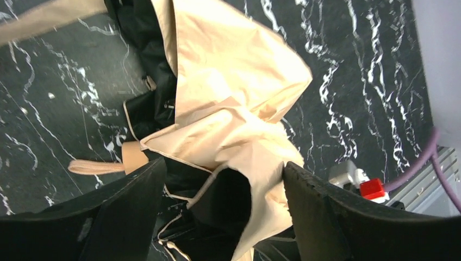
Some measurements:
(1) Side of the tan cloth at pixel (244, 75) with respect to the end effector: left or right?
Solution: Right
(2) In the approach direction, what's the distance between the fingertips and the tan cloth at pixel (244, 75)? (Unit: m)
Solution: 0.088 m
